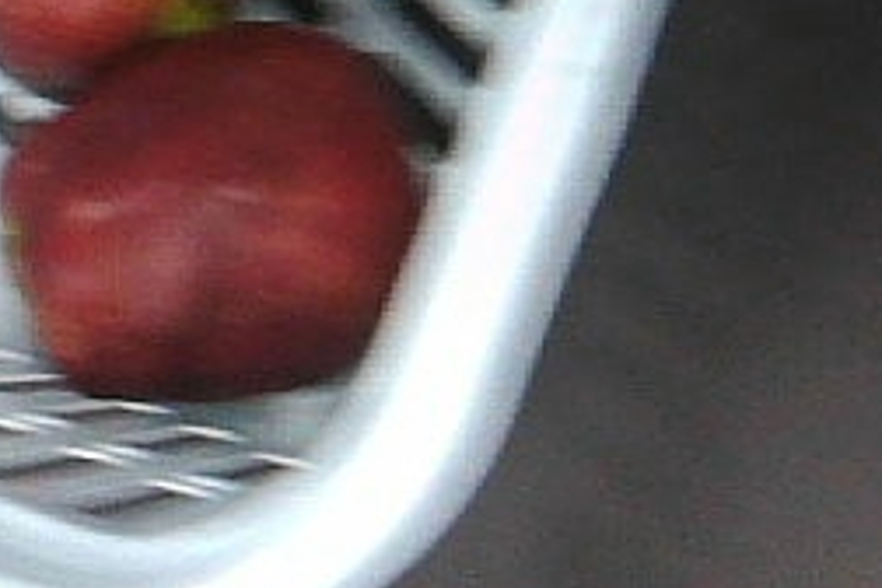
### Say the depth of the dark red apple at pixel (211, 218). Give it in inches. Digits only.
12.1

### narrower than 7 inches, the dark red apple at pixel (211, 218)?
yes

